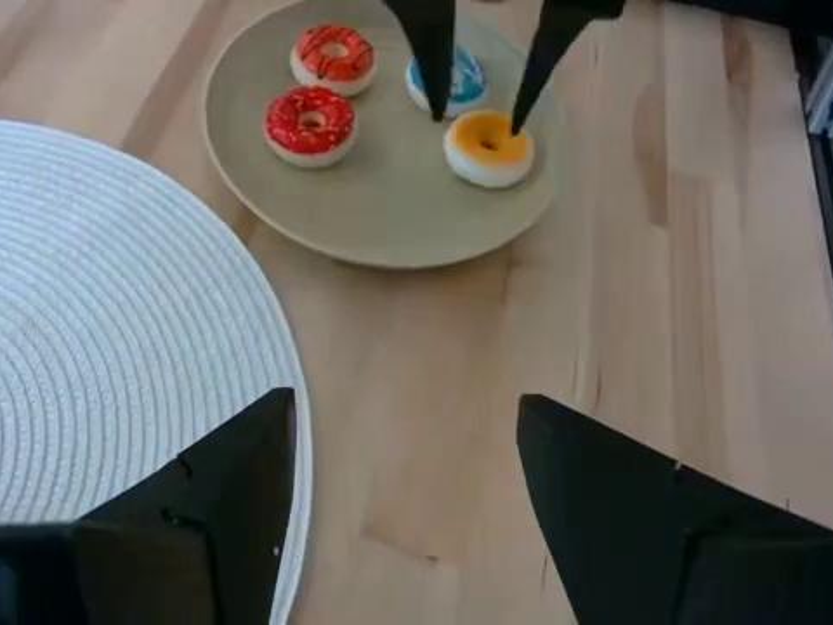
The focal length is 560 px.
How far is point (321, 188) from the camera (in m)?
0.30
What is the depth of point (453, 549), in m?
0.23
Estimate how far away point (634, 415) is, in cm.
26.9
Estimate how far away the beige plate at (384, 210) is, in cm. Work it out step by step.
Actual size: about 19.4 cm
Opposite edges: (221, 59), (530, 224)
Apparent size = sqrt((530 - 221)^2 + (224 - 59)^2) = 350 px
Depth = focal length * actual size / apparent size = 560 * 19.4 / 350 = 31.0 cm
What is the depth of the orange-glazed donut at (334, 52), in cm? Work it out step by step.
Actual size: about 4.7 cm
Opposite edges: (294, 47), (373, 68)
Apparent size = sqrt((373 - 294)^2 + (68 - 47)^2) = 82 px
Depth = focal length * actual size / apparent size = 560 * 4.7 / 82 = 32.1 cm
